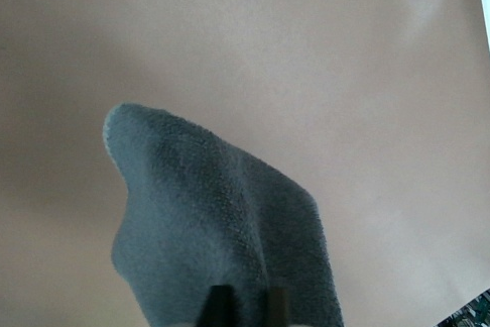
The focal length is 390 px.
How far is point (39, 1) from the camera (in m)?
0.370
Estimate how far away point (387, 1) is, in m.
0.511
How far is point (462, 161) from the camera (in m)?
0.790
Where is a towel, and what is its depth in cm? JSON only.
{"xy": [215, 217], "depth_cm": 15.4}
